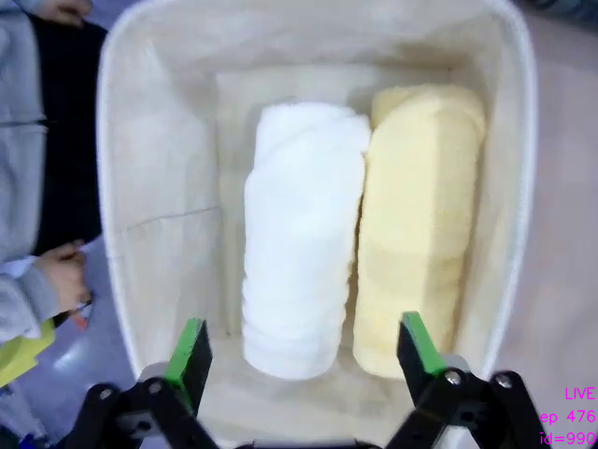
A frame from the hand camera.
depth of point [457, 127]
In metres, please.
about 0.177 m
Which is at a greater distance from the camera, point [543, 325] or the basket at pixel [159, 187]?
point [543, 325]
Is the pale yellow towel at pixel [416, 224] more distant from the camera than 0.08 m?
yes
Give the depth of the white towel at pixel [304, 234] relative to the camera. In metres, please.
about 0.216 m
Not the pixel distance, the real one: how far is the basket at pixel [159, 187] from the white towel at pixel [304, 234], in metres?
about 0.105 m
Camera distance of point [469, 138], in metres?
about 0.179 m
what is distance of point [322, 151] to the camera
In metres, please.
about 0.202 m
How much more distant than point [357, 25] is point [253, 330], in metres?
about 0.068 m
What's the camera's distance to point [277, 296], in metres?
about 0.230 m
